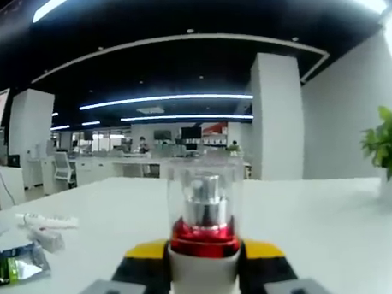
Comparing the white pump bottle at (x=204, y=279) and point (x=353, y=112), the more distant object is point (x=353, y=112).
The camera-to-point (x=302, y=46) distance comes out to 2.15 metres.
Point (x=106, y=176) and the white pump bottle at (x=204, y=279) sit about 2.79 metres from each other.
